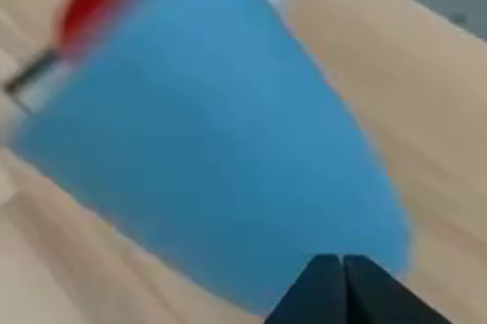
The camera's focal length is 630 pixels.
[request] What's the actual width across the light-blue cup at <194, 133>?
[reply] Measured across, the light-blue cup at <194, 133> comes to 6.5 cm.
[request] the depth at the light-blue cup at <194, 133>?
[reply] In camera coordinates, the light-blue cup at <194, 133> has a depth of 14.3 cm.
